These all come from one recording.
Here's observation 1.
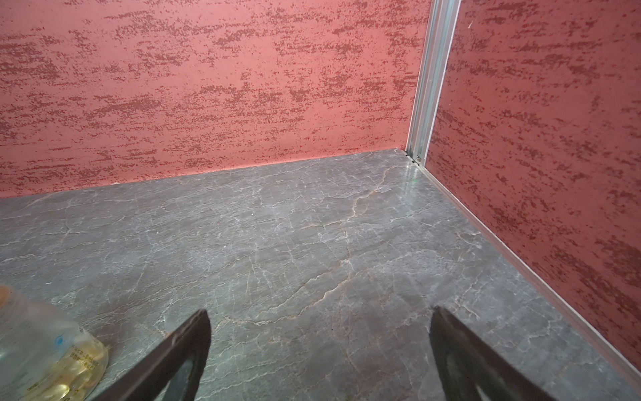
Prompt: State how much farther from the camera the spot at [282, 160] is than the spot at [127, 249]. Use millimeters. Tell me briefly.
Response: That's about 184 mm.

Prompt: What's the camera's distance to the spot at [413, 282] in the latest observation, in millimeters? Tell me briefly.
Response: Its depth is about 235 mm.

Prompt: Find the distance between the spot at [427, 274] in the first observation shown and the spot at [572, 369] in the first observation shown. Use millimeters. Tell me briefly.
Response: Approximately 113 mm.

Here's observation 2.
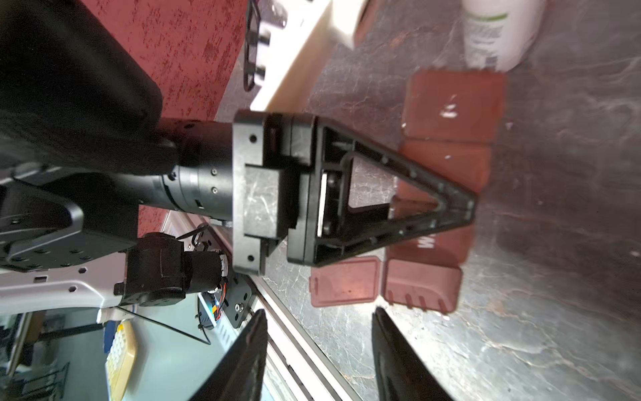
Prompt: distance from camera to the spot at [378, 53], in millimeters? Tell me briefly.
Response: That's 294 mm.

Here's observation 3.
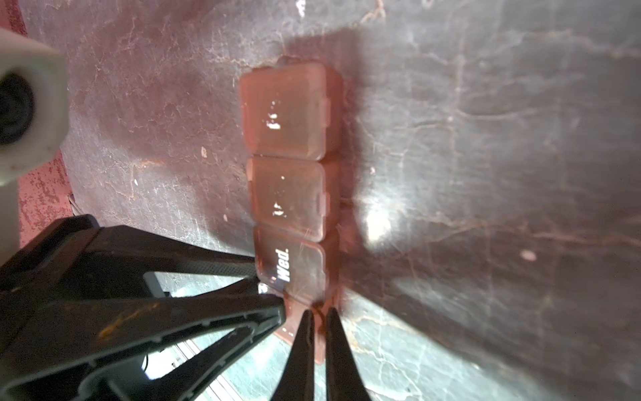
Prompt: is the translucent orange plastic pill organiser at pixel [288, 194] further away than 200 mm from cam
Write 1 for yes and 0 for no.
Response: 0

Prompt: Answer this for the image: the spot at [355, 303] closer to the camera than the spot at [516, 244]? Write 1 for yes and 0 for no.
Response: 0

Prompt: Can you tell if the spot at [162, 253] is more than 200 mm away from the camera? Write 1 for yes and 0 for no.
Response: 0

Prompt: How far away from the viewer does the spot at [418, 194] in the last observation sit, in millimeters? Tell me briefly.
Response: The depth is 81 mm.

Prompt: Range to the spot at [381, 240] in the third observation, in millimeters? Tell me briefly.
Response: I'd estimate 94 mm.

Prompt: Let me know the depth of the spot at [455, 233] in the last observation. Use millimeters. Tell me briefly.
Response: 78 mm from the camera.

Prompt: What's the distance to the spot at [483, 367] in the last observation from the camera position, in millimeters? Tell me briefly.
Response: 83 mm or so.

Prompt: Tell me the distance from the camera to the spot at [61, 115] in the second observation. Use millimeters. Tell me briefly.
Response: Looks like 81 mm.

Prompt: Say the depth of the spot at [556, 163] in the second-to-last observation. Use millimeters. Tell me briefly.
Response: I'd estimate 177 mm.

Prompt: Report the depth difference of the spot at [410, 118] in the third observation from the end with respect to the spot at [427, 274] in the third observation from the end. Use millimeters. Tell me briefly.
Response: 236 mm farther.

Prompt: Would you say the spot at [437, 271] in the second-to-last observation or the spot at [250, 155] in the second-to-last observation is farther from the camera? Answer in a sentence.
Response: It would be the spot at [437, 271] in the second-to-last observation.

